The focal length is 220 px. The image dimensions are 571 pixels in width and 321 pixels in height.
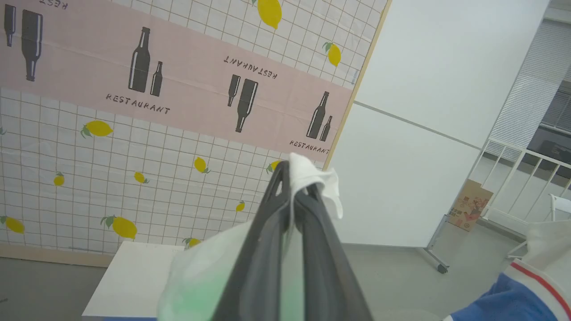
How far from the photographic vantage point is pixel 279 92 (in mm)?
717

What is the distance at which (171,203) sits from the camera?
0.756 metres

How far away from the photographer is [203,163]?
2.418 ft

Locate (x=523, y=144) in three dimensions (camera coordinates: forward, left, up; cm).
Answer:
(232.7, -268.0, 10.4)

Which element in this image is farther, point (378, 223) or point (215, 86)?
point (378, 223)

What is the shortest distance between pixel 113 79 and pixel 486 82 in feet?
5.449

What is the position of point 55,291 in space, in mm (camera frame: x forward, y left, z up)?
(653, 726, -440)

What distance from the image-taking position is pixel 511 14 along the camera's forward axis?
104.3cm

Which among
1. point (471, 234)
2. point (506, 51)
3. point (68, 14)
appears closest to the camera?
point (68, 14)

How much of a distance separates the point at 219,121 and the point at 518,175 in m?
3.513

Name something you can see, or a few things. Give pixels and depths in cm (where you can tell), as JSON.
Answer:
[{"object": "white box", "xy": [129, 281], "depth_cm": 63.8}, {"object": "cardboard box", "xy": [469, 210], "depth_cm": 223.8}, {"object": "white sleeve", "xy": [319, 183]}]

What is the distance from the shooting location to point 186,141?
0.700 meters

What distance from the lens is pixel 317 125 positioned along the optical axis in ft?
2.592

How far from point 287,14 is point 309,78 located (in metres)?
0.199

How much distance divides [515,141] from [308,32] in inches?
120.70

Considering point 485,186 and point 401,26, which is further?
point 485,186

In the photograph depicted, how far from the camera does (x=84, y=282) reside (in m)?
0.715

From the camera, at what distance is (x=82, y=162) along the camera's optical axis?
0.646m
